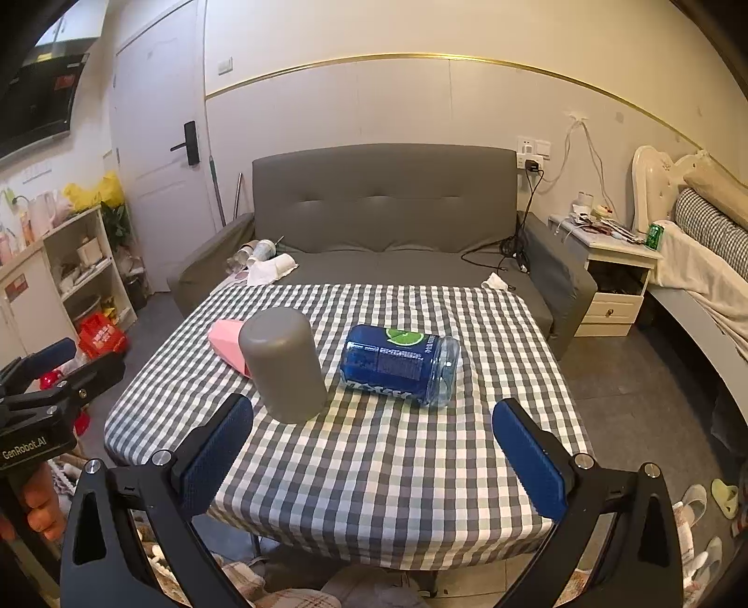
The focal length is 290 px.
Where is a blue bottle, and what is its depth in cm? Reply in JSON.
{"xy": [388, 362], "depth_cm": 26.2}
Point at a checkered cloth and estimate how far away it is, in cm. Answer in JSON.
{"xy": [391, 482], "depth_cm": 21.3}
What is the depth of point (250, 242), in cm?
116.0
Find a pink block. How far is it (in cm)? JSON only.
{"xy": [224, 332], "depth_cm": 31.7}
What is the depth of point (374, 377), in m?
0.267
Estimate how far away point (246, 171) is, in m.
1.202
